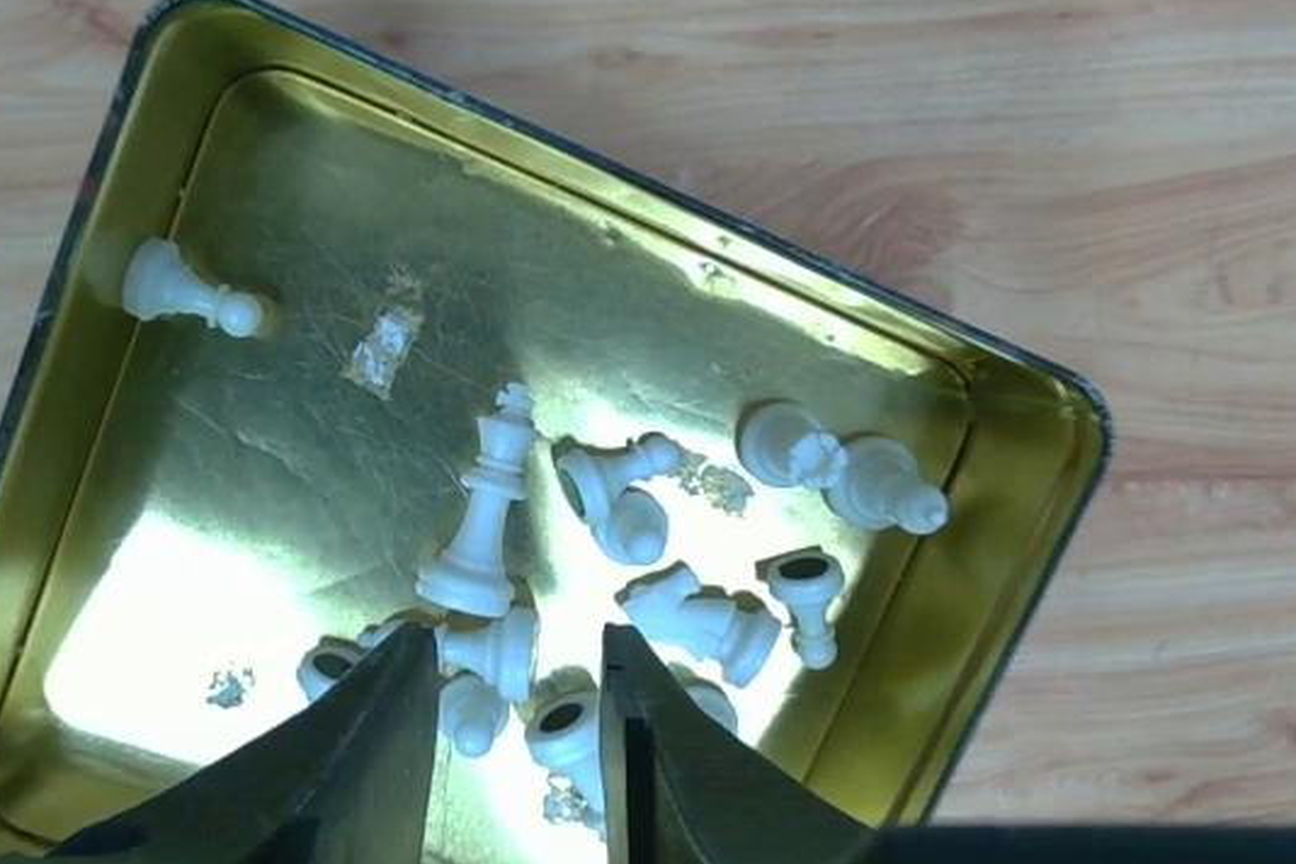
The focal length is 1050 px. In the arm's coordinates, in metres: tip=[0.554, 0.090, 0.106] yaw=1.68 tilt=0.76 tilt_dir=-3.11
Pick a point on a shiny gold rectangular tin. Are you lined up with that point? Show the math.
Shiny gold rectangular tin: at (222, 498)
Where the gripper would land if lowered vertically: (507, 573)
Error right in the image ≈ -0.059 m
Error up in the image ≈ 0.014 m
Image right, in the arm's axes = (cos(yaw), sin(yaw)) = (cos(1.68), sin(1.68)) = (-0.109, 0.994)
Image up, in the arm's axes = (-sin(yaw), cos(yaw)) = (-0.994, -0.109)
Move = error right * image right + error up * image up = -0.059 * (-0.109, 0.994) + 0.014 * (-0.994, -0.109) = (-0.007, -0.060) m
Goal = tip + move = (0.554, 0.090) + (-0.007, -0.060) = (0.547, 0.030) m
Distance to move = sqrt((-0.007)^2 + (-0.060)^2) = 0.060 m
Lined up (within 0.02 m)? 0.060 >= 0.02, so no
